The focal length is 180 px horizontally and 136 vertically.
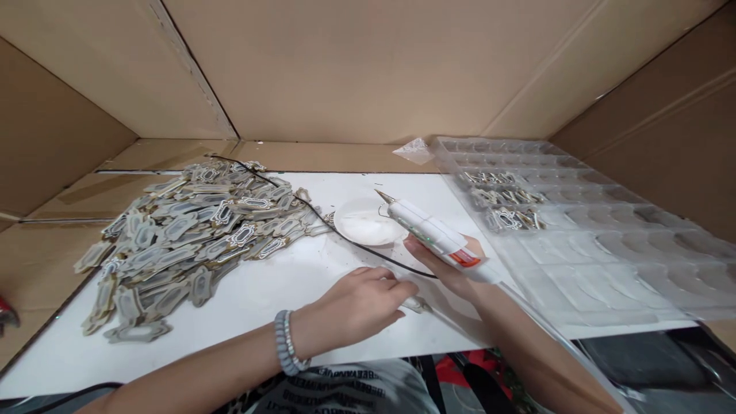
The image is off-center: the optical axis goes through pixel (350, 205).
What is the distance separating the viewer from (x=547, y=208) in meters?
0.375

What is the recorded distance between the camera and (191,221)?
0.792 feet

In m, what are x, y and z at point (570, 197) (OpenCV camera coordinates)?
(0.512, -0.024, 0.421)

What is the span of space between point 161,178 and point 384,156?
1.705 feet

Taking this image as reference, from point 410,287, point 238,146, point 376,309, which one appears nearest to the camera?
point 376,309

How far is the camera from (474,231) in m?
0.344

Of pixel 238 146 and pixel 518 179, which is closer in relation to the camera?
pixel 518 179

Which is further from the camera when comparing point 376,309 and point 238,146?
point 238,146

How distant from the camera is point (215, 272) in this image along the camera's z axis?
0.249 m

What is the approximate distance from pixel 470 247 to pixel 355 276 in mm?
136

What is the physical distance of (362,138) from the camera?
0.541 meters

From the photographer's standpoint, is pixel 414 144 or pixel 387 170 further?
pixel 414 144

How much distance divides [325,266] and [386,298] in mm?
116

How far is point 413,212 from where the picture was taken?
161mm

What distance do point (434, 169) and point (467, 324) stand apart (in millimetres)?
412

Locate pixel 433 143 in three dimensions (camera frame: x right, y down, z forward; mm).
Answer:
(239, -238, 523)

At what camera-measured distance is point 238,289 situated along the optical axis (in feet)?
0.794

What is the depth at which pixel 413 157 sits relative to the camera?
502mm

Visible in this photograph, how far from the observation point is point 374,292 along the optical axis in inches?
7.52

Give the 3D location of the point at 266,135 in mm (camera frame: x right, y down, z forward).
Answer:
(-234, -256, 501)

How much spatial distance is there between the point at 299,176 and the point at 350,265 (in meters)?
0.283

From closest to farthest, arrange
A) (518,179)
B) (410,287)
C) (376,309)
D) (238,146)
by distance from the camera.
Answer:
(376,309) → (410,287) → (518,179) → (238,146)

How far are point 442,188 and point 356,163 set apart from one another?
0.226m
